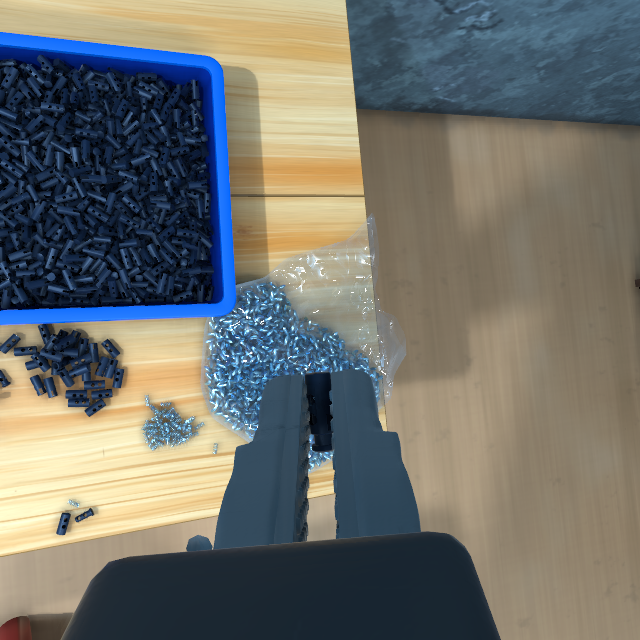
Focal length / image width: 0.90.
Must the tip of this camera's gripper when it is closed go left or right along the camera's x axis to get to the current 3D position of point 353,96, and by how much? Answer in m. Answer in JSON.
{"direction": "right", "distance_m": 0.036}

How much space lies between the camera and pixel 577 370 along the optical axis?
1.32 meters

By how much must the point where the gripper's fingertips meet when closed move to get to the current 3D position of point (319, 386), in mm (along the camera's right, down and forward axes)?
(0, -4, -4)

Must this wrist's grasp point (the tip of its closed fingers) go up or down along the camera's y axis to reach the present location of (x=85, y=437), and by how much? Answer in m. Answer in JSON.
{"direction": "down", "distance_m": 0.080}

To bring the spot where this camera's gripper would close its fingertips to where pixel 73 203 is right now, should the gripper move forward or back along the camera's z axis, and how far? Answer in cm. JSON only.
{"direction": "forward", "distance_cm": 30.2}

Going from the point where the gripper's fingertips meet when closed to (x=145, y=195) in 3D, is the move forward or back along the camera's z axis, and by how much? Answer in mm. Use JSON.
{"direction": "forward", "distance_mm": 322}

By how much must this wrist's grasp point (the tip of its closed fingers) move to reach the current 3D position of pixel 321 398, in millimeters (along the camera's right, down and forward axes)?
(0, -1, -4)

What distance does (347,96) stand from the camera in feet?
2.04

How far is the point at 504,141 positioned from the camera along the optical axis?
1.30 metres

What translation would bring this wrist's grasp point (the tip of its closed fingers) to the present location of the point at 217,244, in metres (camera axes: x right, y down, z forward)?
(-0.091, -0.090, 0.348)

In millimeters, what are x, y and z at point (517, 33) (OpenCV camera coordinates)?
(317, -460, 934)

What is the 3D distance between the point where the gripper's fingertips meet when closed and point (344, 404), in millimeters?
25

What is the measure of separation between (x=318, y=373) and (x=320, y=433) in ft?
0.06

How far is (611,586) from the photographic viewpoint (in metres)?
1.31

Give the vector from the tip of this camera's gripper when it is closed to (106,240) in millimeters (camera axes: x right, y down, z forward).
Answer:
(-174, -88, 308)

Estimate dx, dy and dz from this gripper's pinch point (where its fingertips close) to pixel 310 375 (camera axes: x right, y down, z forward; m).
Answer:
(-0.003, -0.007, -0.003)

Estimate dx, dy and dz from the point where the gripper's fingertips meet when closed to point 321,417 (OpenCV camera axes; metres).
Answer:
(0.000, 0.005, -0.004)

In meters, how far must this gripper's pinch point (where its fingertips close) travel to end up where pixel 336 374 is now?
0.01
